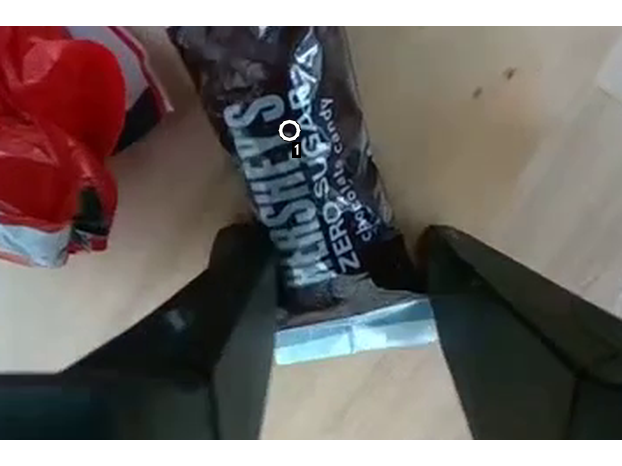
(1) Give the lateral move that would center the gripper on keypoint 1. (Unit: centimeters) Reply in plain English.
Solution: Maybe 1.4 centimeters left.
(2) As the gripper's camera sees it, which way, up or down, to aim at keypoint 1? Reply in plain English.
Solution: It's up.
